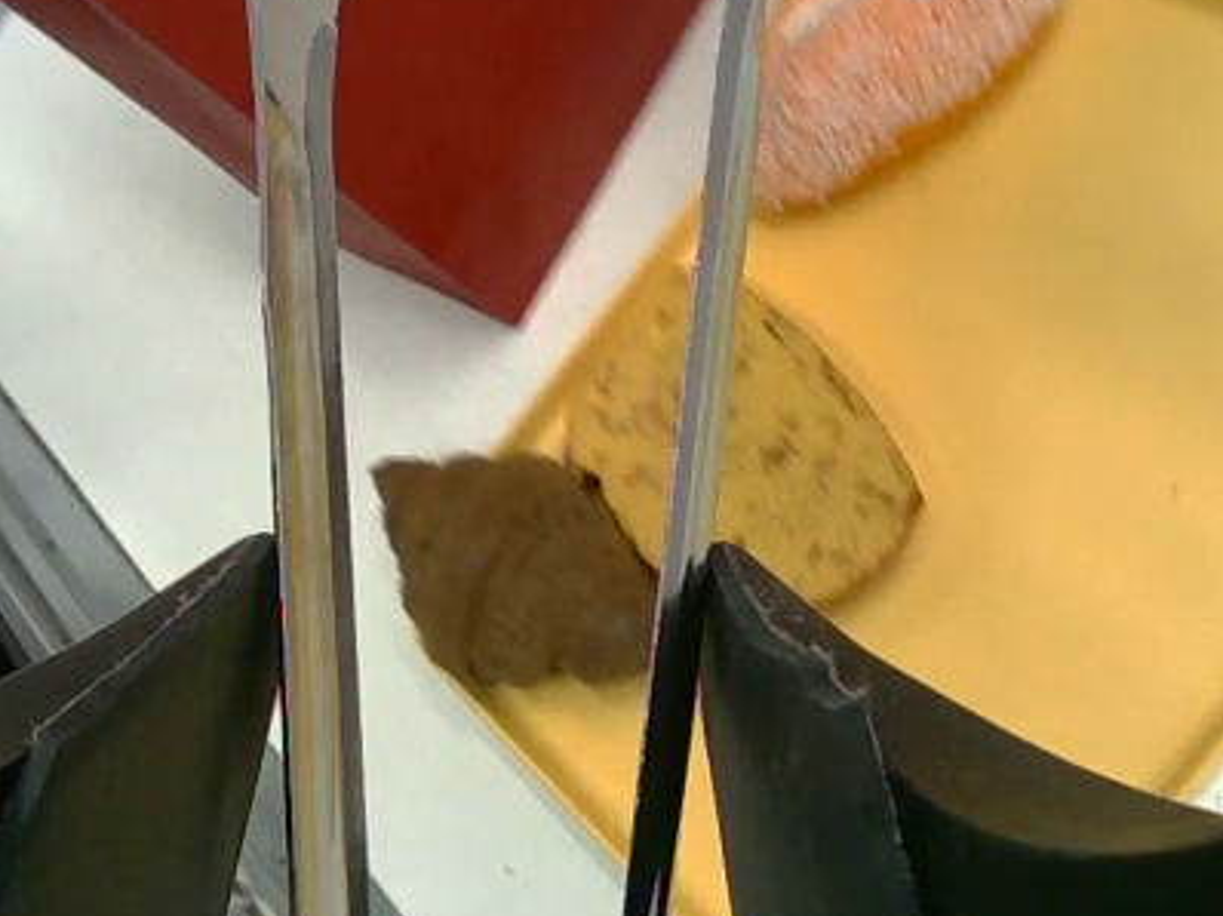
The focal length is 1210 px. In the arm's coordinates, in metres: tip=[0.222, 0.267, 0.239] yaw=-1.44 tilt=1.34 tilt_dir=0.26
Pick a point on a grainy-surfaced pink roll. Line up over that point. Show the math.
Grainy-surfaced pink roll: pixel (892, 38)
Going straight down, the gripper lands at: (885, 798)
Error right in the image ~ 0.038 m
Error up in the image ~ 0.201 m
Image right, in the arm's axes = (cos(yaw), sin(yaw)) = (cos(-1.44), sin(-1.44)) = (0.130, -0.991)
Image up, in the arm's axes = (-sin(yaw), cos(yaw)) = (0.991, 0.130)
Move = error right * image right + error up * image up = 0.038 * (0.130, -0.991) + 0.201 * (0.991, 0.130) = (0.204, -0.012) m
New position = tip + move = (0.222, 0.267) + (0.204, -0.012) = (0.426, 0.255) m
Distance to move = sqrt(0.204**2 + (-0.012)**2) = 0.204 m
Lined up already (within 0.02 m)? 0.204 >= 0.02, so no
